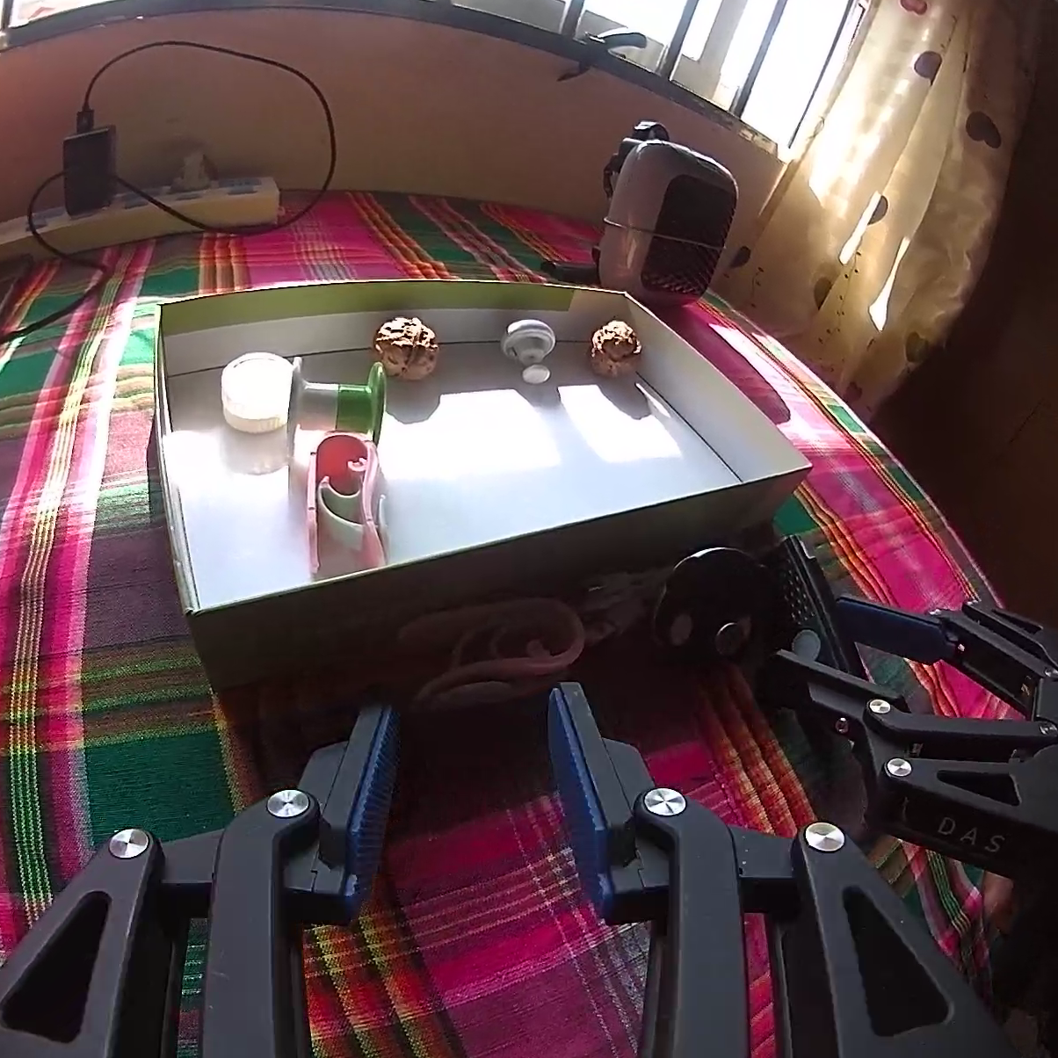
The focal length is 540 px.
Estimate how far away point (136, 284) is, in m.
0.240
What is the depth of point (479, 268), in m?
0.337
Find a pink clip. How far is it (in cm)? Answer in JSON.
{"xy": [342, 483], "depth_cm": 15.8}
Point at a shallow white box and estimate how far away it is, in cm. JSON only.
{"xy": [518, 491], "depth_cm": 19.3}
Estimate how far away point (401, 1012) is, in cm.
8.6
